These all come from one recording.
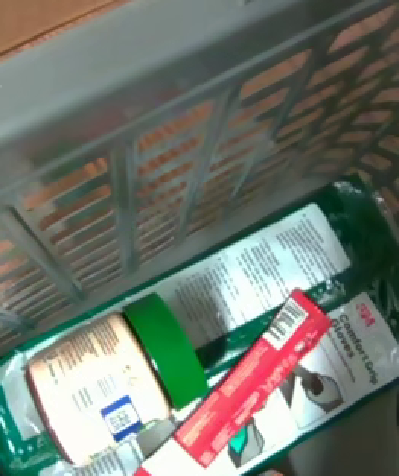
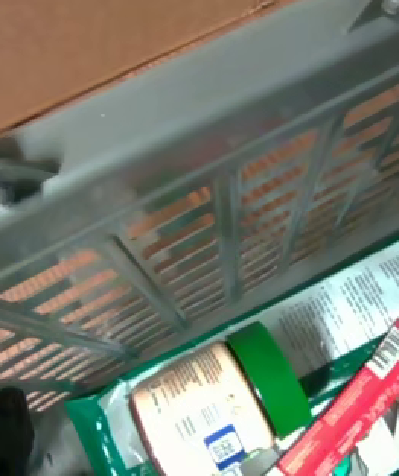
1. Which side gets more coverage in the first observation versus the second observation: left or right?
right
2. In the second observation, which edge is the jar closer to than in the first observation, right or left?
right
